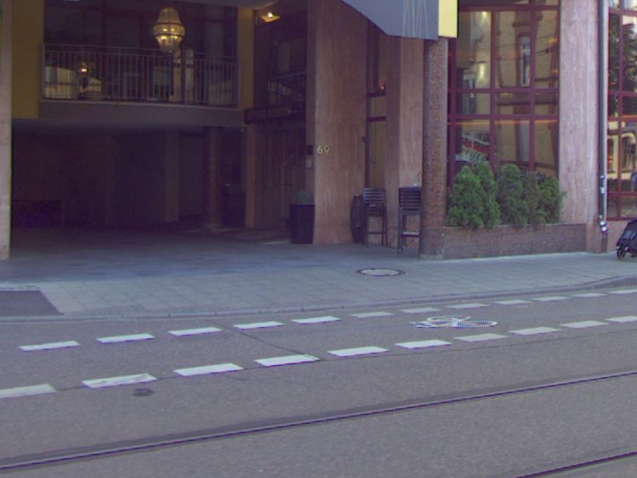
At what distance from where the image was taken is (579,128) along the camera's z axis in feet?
51.5

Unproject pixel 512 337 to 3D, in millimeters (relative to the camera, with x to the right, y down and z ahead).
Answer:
(1941, 940, 8772)

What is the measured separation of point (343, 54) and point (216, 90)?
3578mm

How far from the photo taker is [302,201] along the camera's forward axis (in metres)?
17.2

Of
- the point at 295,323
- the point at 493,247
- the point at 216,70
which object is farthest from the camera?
the point at 216,70

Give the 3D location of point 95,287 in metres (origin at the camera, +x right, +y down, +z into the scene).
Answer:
(-2.91, 0.59, 11.71)

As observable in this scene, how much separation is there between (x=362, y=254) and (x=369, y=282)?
126 inches

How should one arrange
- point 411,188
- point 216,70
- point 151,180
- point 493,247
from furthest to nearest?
point 151,180 > point 216,70 > point 411,188 > point 493,247

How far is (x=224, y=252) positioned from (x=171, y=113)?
3.92 meters

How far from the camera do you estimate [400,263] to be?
46.9 feet

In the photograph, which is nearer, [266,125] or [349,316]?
[349,316]

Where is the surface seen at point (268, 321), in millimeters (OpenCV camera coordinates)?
(-551, 875, 9978)

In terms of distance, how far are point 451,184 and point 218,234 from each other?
6.90 meters

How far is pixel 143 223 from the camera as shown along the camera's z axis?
78.1 ft

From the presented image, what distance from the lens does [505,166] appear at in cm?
1616

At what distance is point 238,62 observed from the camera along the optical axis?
65.0ft

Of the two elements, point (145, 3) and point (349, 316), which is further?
point (145, 3)

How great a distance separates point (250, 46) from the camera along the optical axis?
1988 cm

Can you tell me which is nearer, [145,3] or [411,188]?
[411,188]

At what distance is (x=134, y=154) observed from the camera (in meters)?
24.4

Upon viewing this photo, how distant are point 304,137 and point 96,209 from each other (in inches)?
485

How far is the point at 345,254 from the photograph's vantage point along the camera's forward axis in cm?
1554

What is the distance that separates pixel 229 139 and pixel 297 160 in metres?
3.31
